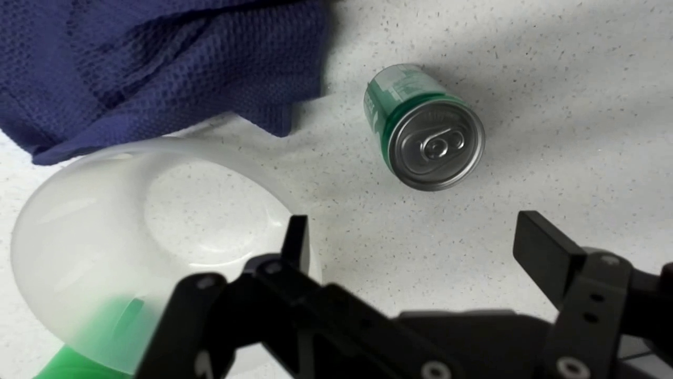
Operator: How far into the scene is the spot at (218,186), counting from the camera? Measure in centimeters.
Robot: 32.8
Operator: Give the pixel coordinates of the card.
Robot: Not in this picture.
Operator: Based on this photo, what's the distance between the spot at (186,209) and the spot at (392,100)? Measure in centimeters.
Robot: 21.2
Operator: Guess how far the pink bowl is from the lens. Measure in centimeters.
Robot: No pink bowl visible.
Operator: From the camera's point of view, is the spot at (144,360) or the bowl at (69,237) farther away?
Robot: bowl at (69,237)
